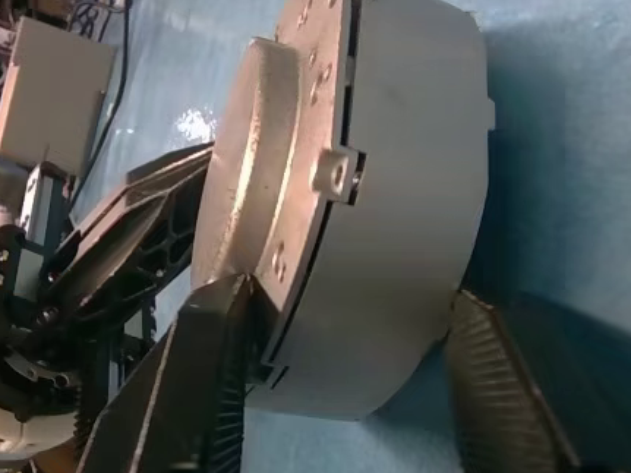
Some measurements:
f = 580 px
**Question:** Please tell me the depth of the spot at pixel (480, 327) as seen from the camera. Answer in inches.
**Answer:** Approx. 3.0 inches.

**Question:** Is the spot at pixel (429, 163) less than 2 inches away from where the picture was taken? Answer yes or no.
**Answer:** No.

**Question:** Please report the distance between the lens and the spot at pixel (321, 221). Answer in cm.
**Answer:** Approx. 7.9 centimeters.

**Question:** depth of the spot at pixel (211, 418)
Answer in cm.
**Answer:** Approx. 6.3 centimeters.

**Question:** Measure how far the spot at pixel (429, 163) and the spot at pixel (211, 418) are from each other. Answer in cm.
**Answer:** Approx. 4.5 centimeters.

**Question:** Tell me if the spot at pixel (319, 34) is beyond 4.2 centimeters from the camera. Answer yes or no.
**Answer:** Yes.

